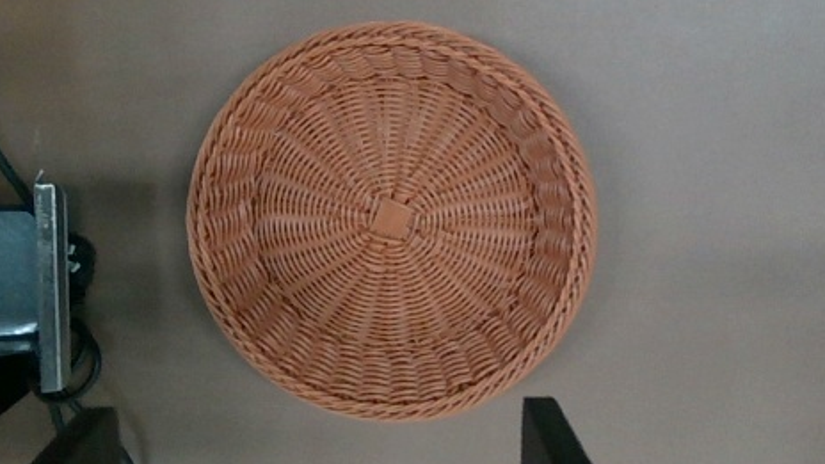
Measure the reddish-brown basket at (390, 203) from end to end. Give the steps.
Physical size ~ 29.2 cm
Opposite edges: (187, 222), (594, 222)
Apparent size = 594 - 187 = 407 px
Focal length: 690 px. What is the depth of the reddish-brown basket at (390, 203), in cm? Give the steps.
Distance = focal length * physical size / apparent size = 690 * 29.2 / 407 = 49.5 cm
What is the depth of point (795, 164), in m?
0.532
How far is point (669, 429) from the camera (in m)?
0.573
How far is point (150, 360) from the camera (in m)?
0.581
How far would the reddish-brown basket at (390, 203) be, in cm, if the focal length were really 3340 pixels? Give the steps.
Distance = focal length * physical size / apparent size = 3340 * 29.2 / 407 = 239.6 cm
